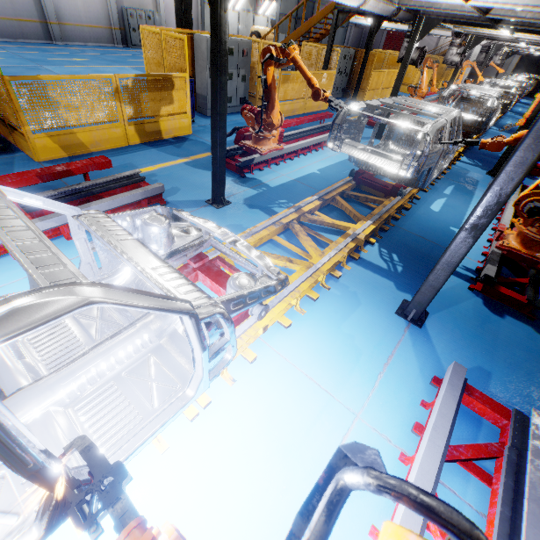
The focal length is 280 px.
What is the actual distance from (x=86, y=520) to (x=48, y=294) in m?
1.03

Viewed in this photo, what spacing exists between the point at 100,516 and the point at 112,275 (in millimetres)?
2285

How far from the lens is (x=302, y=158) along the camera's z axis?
7976 millimetres

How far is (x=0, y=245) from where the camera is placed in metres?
3.59

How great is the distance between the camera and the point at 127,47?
68.9ft

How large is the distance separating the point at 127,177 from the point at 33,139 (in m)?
2.30

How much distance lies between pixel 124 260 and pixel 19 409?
1315 mm

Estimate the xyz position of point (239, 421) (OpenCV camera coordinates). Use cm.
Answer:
(-29, 140, 259)

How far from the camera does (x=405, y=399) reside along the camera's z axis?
9.70ft

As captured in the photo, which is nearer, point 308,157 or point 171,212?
point 171,212

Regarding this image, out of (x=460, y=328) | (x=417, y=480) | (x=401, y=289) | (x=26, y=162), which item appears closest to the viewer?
(x=417, y=480)

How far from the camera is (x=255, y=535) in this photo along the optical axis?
2.03m

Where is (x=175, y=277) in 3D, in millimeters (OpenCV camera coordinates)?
(-701, 59, 2066)

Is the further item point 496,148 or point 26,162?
point 26,162

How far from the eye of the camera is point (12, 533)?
165 cm

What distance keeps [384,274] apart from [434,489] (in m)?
2.89

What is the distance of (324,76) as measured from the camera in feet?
39.5

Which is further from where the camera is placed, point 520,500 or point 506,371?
point 506,371

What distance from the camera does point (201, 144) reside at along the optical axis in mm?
7812

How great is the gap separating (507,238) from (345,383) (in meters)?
4.19

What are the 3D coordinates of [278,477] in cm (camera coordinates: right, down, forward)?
(7, 171, 231)

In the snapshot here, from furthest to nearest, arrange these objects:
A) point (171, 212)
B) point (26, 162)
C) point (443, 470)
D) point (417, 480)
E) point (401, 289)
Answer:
point (26, 162)
point (401, 289)
point (171, 212)
point (443, 470)
point (417, 480)

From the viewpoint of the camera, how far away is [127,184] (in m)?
5.13
